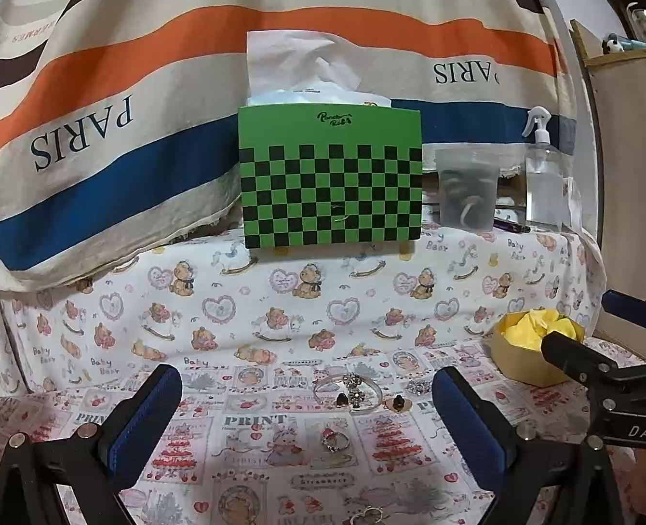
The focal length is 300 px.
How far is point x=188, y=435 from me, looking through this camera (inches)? 7.8 inches.
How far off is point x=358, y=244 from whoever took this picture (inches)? 12.0 inches.
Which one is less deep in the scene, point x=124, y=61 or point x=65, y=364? Point x=124, y=61.
